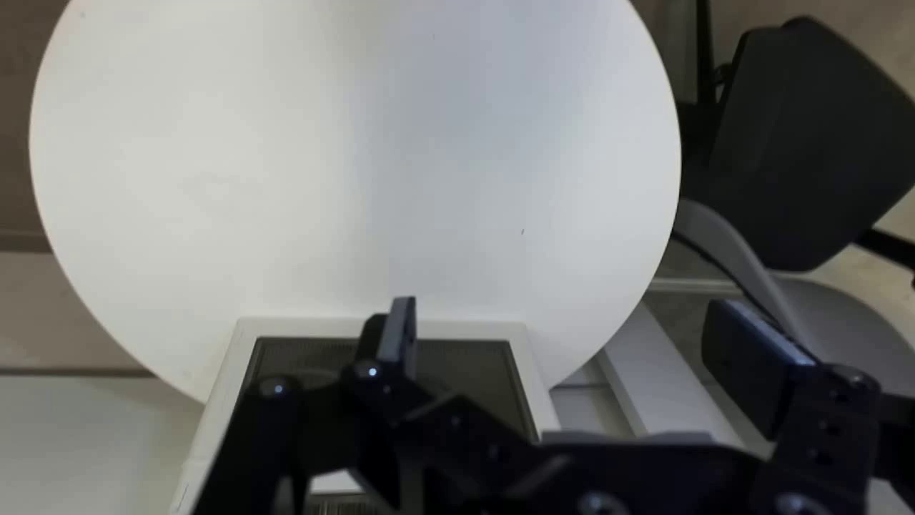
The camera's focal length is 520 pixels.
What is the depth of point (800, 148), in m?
1.39
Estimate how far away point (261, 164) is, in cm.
71.3
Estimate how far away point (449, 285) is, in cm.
85.1
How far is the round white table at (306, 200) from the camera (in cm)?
74.1
